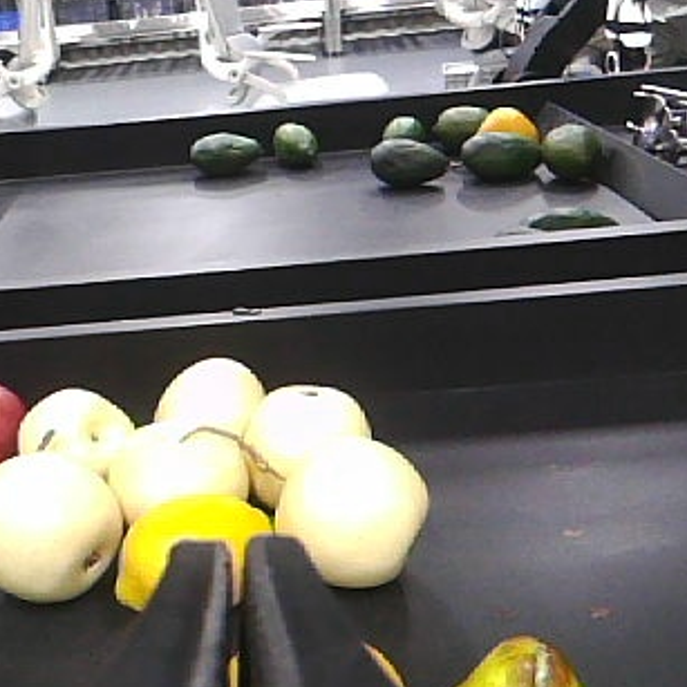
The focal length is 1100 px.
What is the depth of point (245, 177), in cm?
151.3
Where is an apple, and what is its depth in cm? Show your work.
Location: (45, 518)
Opposite edges: (44, 453), (44, 600)
Span in the image = 600 - 453 = 147 px
True span ≈ 8.1 cm
Distance = focal length · true span / span in the image = 1100 · 8.1 / 147 = 60.6 cm
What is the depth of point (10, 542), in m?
0.599
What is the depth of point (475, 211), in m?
1.250
